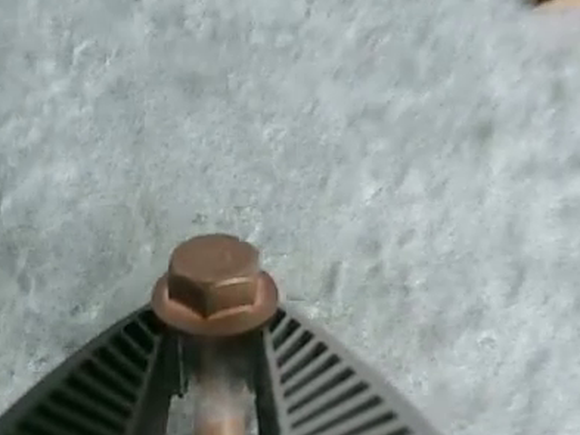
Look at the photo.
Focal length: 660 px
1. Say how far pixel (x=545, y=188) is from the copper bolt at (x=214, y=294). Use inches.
approx. 7.2 inches
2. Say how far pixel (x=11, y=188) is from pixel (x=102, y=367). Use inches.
approx. 5.6 inches
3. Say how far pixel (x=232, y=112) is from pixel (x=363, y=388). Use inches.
approx. 6.0 inches
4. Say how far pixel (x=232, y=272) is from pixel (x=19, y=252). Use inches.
approx. 5.4 inches
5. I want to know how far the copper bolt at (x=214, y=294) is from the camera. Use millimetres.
approx. 117 millimetres
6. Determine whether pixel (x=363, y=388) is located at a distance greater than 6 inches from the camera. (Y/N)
N
